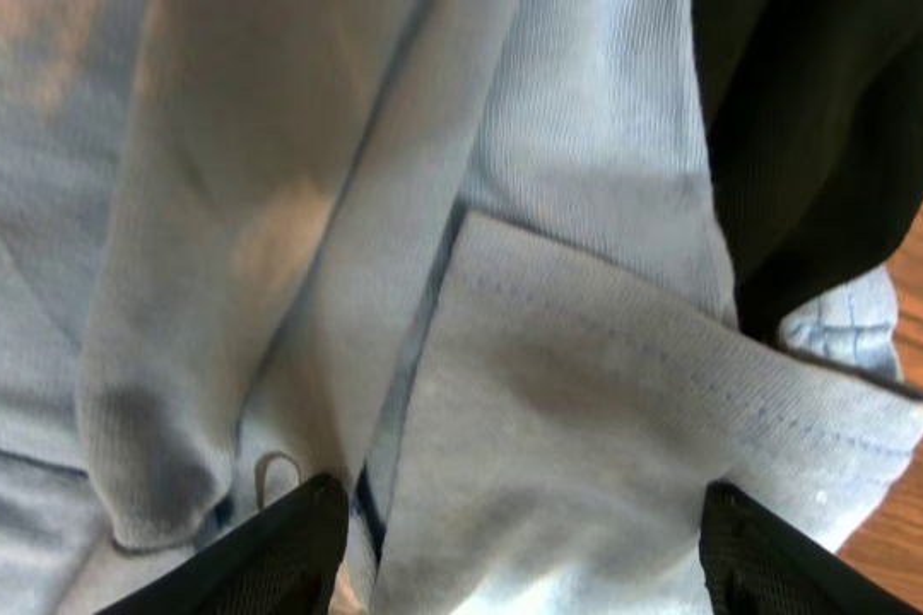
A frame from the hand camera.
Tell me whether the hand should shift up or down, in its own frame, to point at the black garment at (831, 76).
Up

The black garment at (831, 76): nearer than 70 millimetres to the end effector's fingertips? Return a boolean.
False

